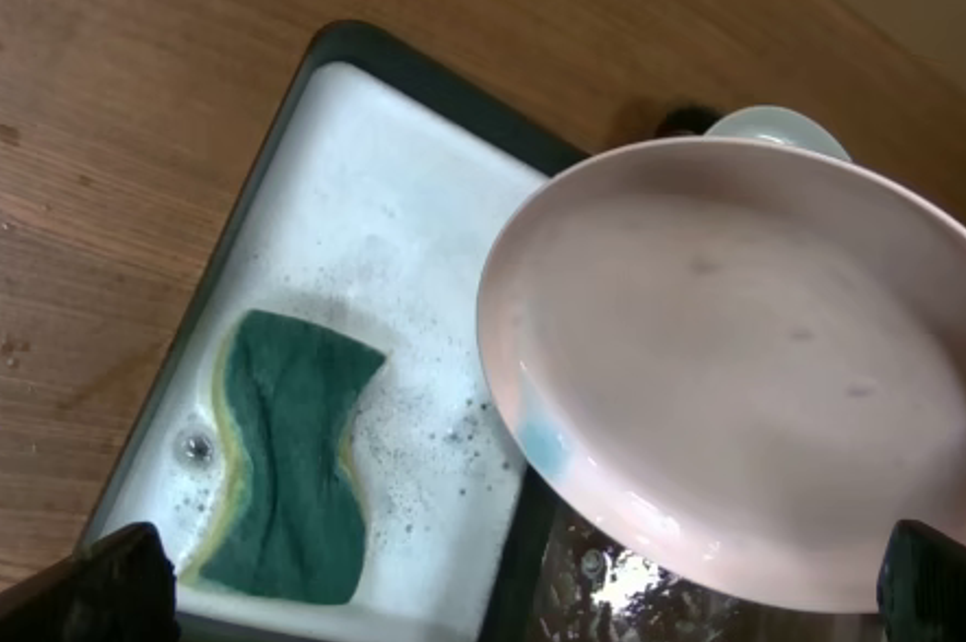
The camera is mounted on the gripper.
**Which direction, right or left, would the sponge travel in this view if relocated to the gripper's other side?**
right

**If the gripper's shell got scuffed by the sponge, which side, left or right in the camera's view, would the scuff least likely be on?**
right

